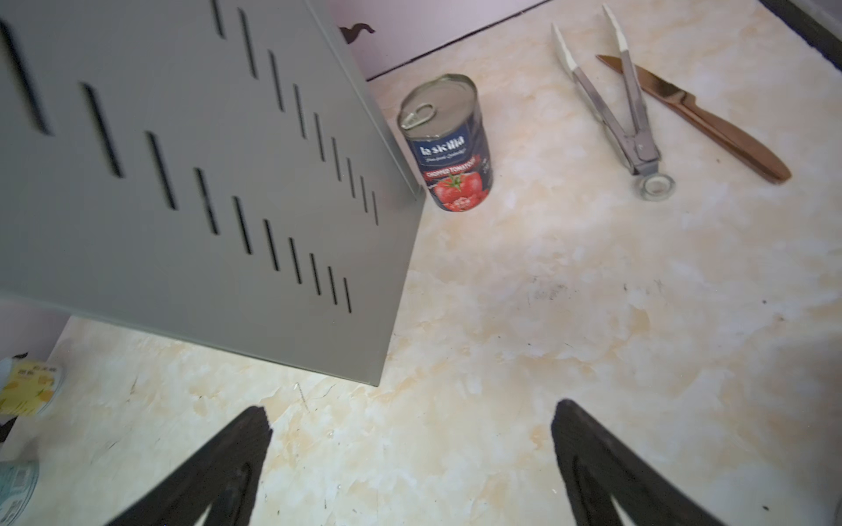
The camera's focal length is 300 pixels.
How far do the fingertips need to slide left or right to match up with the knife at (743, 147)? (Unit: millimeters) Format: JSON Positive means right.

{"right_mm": 282}

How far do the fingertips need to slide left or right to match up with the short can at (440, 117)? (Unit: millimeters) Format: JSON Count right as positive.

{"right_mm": 30}

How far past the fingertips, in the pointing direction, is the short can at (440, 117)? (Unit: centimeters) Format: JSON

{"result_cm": 21.3}

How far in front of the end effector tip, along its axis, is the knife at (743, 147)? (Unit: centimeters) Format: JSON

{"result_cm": 19.0}

